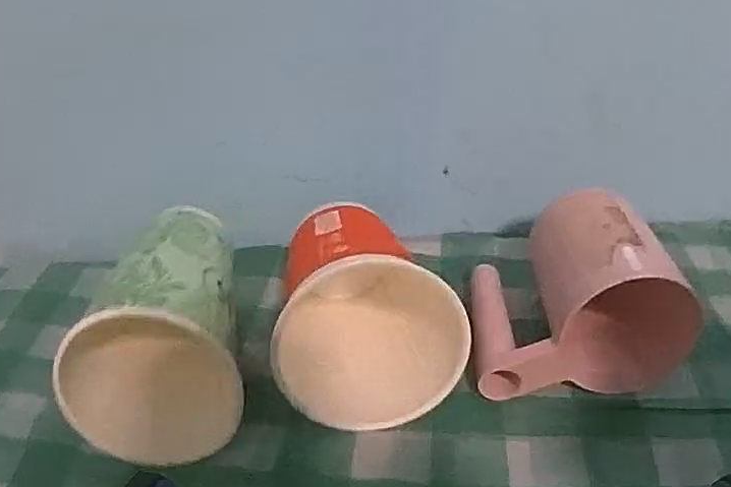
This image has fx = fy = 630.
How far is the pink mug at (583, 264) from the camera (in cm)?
33.9
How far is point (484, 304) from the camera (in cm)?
34.0
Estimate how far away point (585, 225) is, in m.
0.312
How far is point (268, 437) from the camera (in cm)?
28.2
